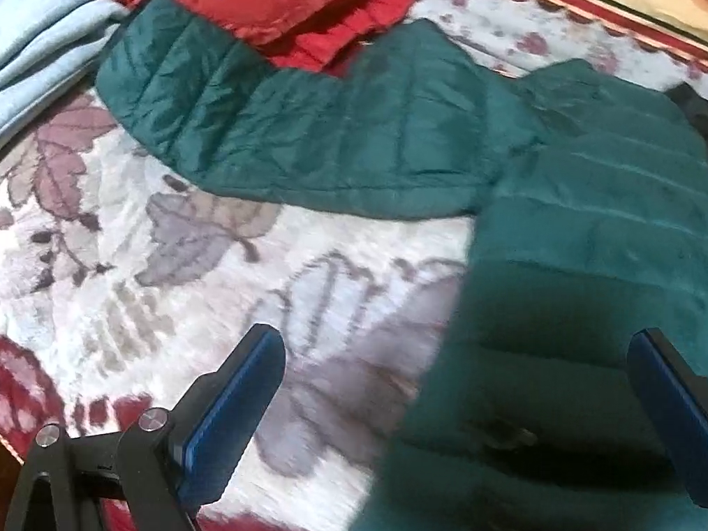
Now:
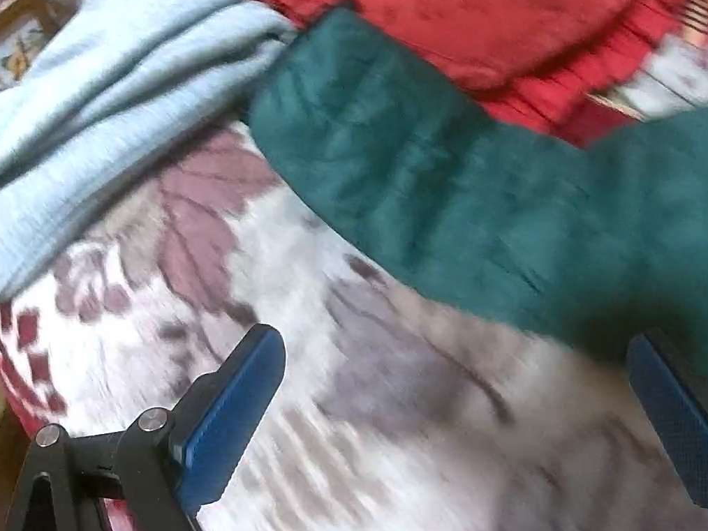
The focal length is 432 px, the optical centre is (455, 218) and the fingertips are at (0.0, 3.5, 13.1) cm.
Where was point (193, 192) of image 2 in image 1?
[58, 138]
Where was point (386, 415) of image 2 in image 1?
[178, 273]
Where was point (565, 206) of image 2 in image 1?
[311, 115]
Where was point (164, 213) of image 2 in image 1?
[38, 153]
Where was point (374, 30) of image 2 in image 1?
[183, 8]
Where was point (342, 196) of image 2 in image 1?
[157, 128]
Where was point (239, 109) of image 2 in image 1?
[90, 77]
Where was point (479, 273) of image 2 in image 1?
[248, 167]
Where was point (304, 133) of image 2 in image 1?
[131, 85]
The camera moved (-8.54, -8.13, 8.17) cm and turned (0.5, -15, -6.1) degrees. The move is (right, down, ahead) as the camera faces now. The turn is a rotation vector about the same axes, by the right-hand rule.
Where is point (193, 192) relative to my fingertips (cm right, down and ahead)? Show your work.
Same point in image 1: (58, 138)
Lens distortion: too large to triangulate
Depth ≈ 24.3 cm
Right of the camera ≈ -17.0 cm
Down from the camera ≈ -1.7 cm
From the fingertips = (right, down, depth) − fingertips = (-17.0, -1.7, 24.3) − (0.0, 3.5, 13.1) = (-17.0, -5.2, 11.2) cm
Between the fingers? no
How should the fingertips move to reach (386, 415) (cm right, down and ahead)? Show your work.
Same point in image 1: (178, 273)
Lens distortion: too large to triangulate
Depth ≈ 20.9 cm
Right of the camera ≈ -3.6 cm
Down from the camera ≈ 10.4 cm
From the fingertips = (right, down, depth) − fingertips = (-3.6, 10.4, 20.9) − (0.0, 3.5, 13.1) = (-3.6, 6.9, 7.8) cm
Between the fingers? no
